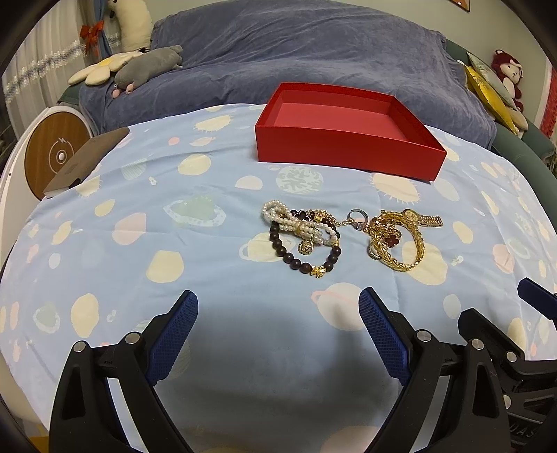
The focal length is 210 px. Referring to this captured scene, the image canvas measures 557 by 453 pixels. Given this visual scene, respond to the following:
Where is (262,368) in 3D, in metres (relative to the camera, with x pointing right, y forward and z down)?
(-0.011, 0.119, 0.086)

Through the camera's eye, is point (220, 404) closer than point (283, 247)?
Yes

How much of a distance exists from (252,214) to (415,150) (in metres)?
0.204

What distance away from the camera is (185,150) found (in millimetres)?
278

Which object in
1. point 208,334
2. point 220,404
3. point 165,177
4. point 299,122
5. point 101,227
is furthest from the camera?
point 299,122

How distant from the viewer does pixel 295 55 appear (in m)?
0.826

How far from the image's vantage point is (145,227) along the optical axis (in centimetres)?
19.2

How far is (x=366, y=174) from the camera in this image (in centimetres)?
24.1

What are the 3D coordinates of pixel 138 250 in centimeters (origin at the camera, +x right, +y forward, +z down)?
(-13.5, 17.5, 1.5)

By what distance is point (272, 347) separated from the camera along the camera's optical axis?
0.128 meters

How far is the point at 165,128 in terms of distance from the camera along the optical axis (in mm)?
340

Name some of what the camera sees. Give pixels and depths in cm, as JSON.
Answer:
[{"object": "tangled jewelry", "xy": [326, 233], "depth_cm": 18.6}, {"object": "bench", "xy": [104, 243], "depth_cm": 17.9}, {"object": "empty red box", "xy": [348, 149], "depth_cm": 22.5}]

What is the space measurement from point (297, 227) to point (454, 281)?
0.527ft

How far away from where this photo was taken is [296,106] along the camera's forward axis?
379 mm

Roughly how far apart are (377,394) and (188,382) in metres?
0.126

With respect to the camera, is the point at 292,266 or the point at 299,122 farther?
the point at 299,122

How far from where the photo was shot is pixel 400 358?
6.2 centimetres

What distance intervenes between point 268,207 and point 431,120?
96.0cm
